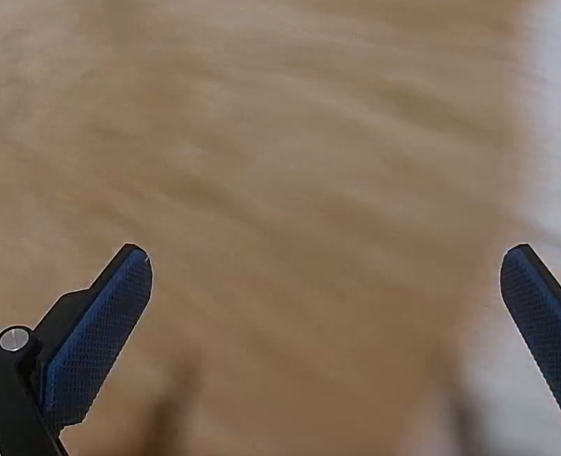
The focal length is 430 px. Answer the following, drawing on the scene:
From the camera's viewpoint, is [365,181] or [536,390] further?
[365,181]

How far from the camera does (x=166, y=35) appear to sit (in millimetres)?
291

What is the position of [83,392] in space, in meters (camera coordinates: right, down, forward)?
(-0.041, 0.036, 0.080)

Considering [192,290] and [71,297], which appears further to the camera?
[192,290]

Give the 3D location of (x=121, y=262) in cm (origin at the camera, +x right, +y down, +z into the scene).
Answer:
(-4.1, 1.0, 10.6)

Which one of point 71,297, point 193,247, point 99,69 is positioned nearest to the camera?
point 71,297

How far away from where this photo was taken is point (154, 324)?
188 millimetres

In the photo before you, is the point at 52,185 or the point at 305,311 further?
the point at 52,185

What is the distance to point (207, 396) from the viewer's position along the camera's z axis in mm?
168

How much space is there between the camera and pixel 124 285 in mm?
103

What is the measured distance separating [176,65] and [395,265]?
0.194 metres

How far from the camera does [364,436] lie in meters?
0.151

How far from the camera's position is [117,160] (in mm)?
237

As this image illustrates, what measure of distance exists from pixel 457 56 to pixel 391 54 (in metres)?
0.043

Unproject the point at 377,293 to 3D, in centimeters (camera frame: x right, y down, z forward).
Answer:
(4.0, 2.9, 17.9)

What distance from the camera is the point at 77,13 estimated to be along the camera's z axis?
0.336 metres

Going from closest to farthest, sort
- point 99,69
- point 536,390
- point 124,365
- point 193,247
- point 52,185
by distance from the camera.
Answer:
point 536,390
point 124,365
point 193,247
point 52,185
point 99,69

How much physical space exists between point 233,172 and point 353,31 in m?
0.134

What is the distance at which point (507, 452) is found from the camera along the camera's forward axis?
5.23 inches

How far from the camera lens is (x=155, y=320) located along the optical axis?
0.189 metres

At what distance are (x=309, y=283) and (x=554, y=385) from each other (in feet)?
0.392

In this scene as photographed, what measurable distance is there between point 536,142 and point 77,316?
0.222 m

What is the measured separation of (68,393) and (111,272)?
35 millimetres
